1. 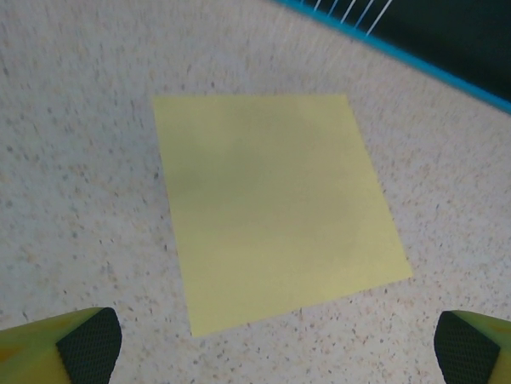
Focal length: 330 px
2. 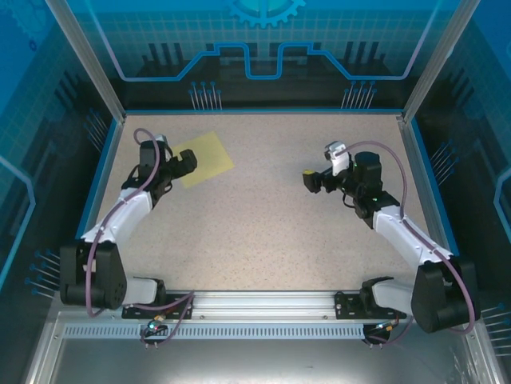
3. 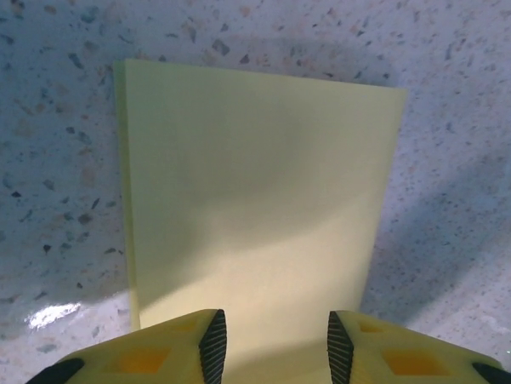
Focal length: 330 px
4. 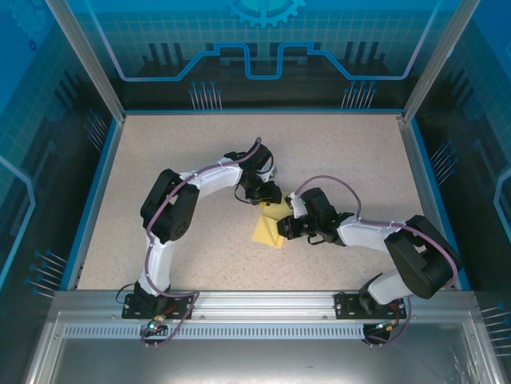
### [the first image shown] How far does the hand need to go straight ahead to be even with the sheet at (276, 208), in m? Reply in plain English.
0.178m along the approach axis.

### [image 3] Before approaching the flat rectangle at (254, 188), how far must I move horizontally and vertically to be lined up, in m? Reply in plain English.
0.008m to the left and 0.028m up, roughly.

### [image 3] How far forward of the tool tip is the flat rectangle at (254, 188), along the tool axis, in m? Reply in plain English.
About 0.033m.

